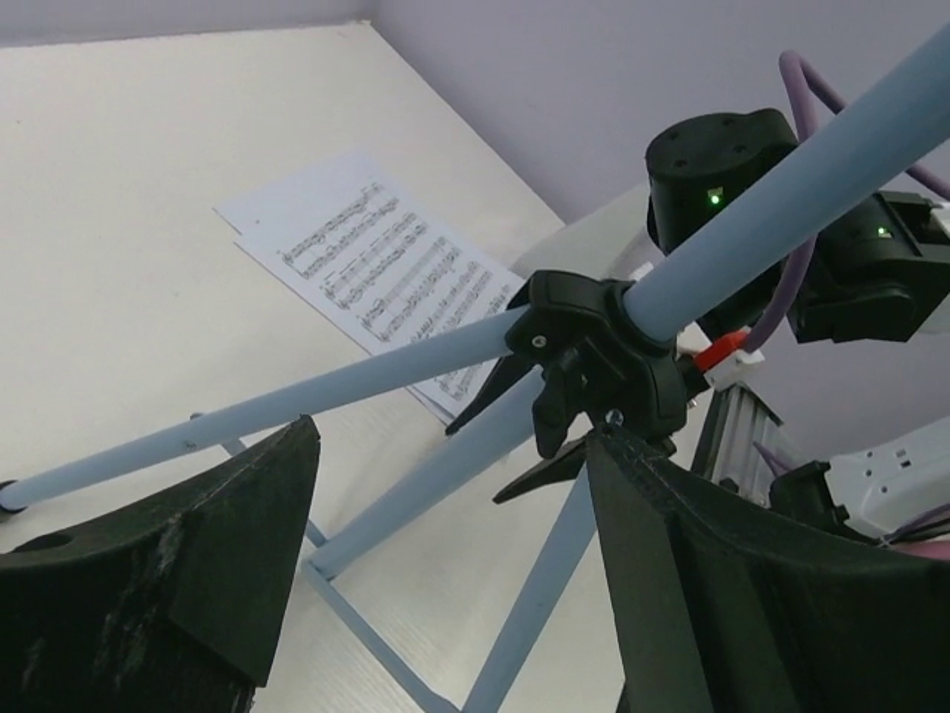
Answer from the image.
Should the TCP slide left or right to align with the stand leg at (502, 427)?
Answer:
The stand leg at (502, 427) lies to the gripper's right.
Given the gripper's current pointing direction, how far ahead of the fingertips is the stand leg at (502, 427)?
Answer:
Measured along the approach axis, the fingertips are short of the stand leg at (502, 427) by 4.2 centimeters.
